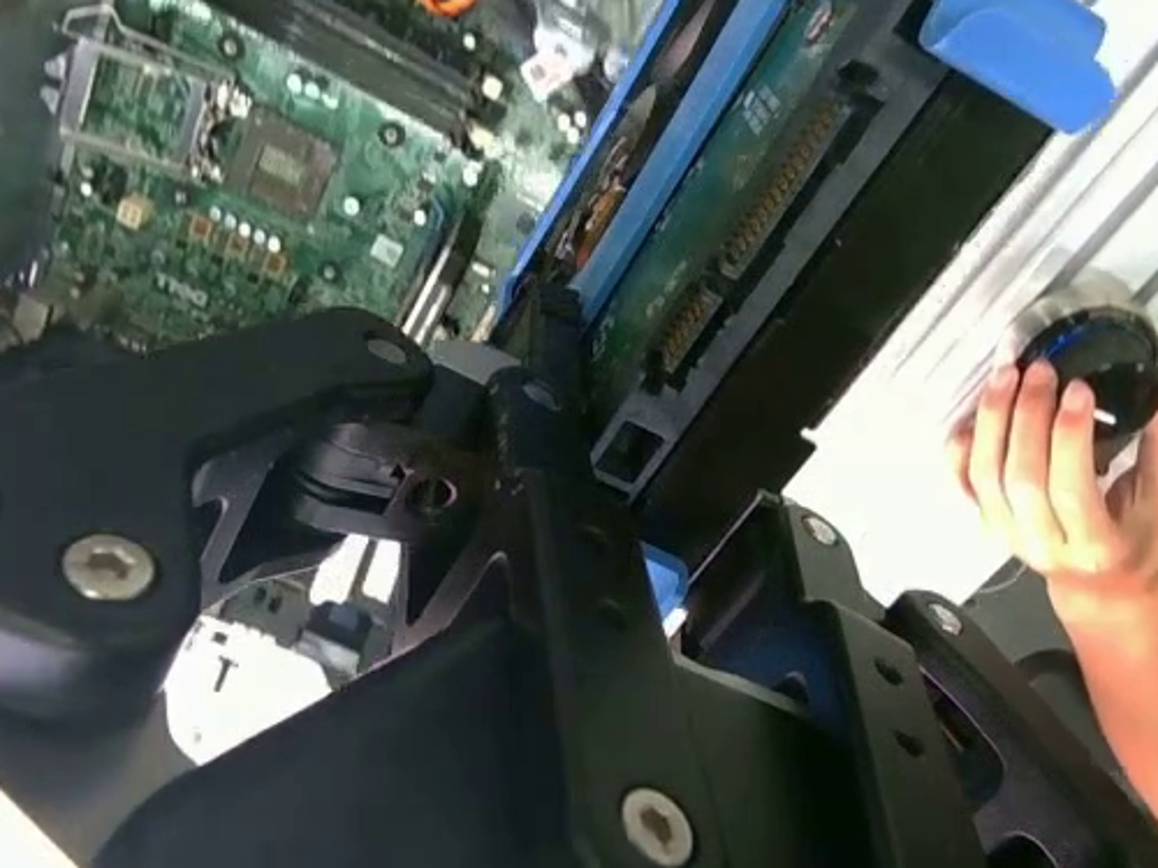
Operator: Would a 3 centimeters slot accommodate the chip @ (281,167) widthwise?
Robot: No.
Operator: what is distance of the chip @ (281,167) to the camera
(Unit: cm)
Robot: 41.2 centimeters.
